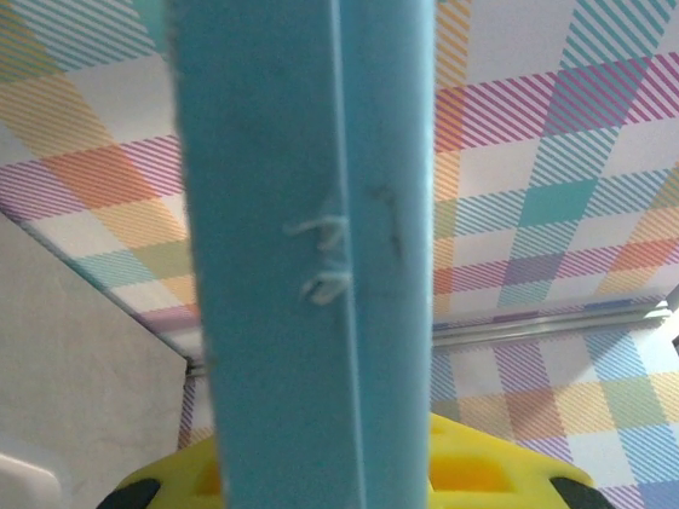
Does the spot at (645, 289) or the spot at (102, 99) sit farther from the camera?
=> the spot at (645, 289)
Need the closer of the spot at (153, 85) and the spot at (34, 395) to the camera.
=> the spot at (153, 85)
For the log: distance between the spot at (69, 117) and the spot at (162, 215)?
=> 0.163 m
Checking: how far is the spot at (162, 215) from my camera right now?
=> 0.583 m
In this image, is the spot at (69, 117) over 0.2 m away from the camera?
=> yes
Estimate depth: the spot at (7, 144).
=> 0.469 m
